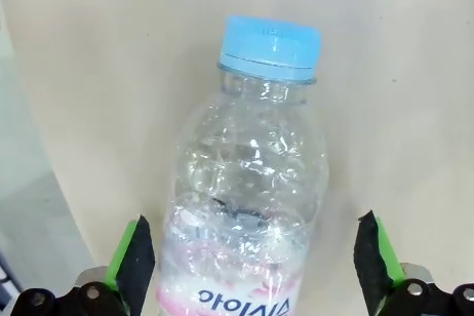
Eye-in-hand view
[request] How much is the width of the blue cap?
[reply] 17 mm.
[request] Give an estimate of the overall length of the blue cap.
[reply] 29 mm.
